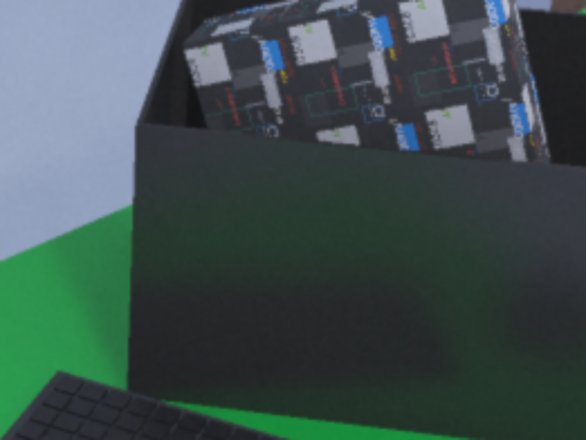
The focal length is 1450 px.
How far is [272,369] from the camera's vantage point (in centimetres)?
102.2

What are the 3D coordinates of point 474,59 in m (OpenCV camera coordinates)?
(0.117, -0.104, 0.968)

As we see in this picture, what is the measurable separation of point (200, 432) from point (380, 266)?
16.8 centimetres

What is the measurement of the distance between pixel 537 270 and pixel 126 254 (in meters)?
0.382

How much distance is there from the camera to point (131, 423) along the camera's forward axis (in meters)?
0.991

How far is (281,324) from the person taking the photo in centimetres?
100.2

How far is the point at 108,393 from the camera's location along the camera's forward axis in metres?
1.017

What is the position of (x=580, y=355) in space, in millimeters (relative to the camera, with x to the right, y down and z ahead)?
(190, 91, 997)

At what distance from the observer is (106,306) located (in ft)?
3.740

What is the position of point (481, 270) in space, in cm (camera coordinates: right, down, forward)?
(12.2, 3.3, 96.9)

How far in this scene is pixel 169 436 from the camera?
0.983 meters

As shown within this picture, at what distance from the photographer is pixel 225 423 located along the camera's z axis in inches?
39.62

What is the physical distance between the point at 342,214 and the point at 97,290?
0.929 feet

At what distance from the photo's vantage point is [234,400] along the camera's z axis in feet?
3.406

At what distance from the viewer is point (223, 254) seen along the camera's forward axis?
0.977m
